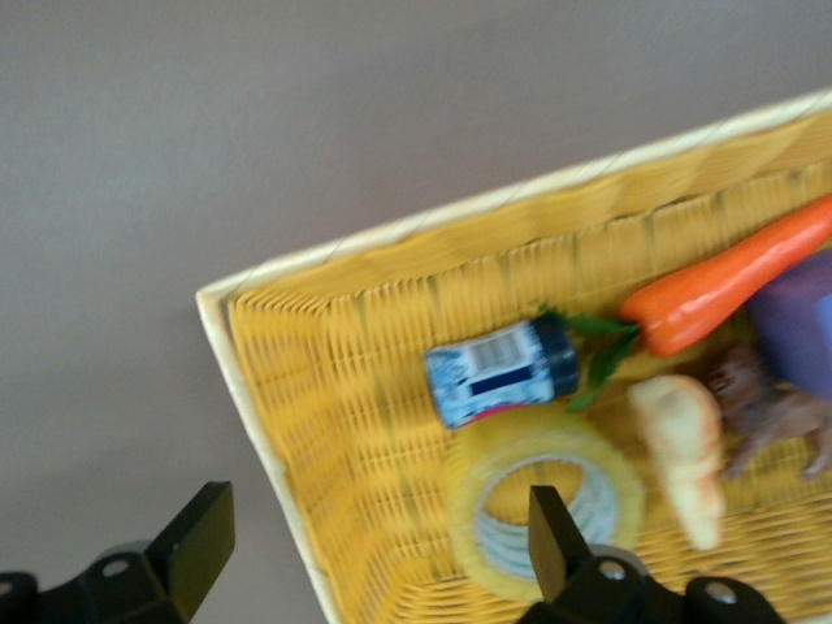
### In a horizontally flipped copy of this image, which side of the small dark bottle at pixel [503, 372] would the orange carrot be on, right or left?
left

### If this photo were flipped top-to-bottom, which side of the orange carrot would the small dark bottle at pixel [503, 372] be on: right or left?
left

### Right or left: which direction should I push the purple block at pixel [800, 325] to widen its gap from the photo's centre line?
right

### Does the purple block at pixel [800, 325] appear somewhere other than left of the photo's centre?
yes

